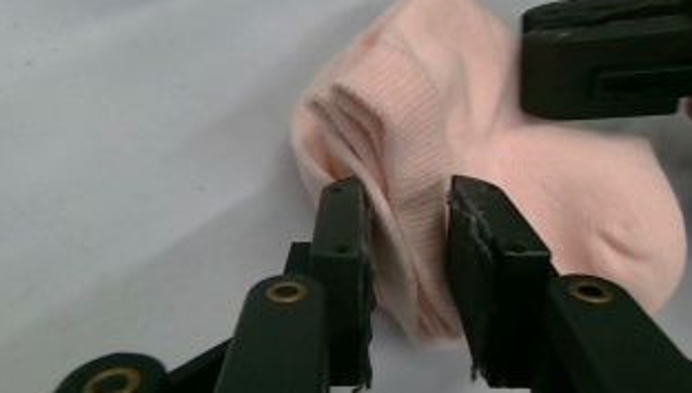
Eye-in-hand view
**Question:** Is it more than 10 in from the camera to the spot at <484, 27>?
**Answer:** Nope.

**Question:** Estimate the true distance between the spot at <32, 21> and the spot at <455, 58>.
**Answer:** About 4.1 in, straight-line.

**Question:** How much is the distance from the spot at <72, 74> to the spot at <484, 27>?
**Answer:** Looks like 4.1 in.

**Question:** Give me the range from the camera to the spot at <233, 296>.
**Answer:** Depth: 4.2 in.

**Question:** Would you say the spot at <72, 74> or the spot at <418, 156> is farther from the camera?
**Answer:** The spot at <72, 74>, it's more distant.

**Question:** For this image, determine the depth of the spot at <426, 380>.
**Answer:** Close to 4.4 in.

**Question:** Looking at this photo, what's the depth of the spot at <32, 21>?
**Answer:** Roughly 4.8 in.

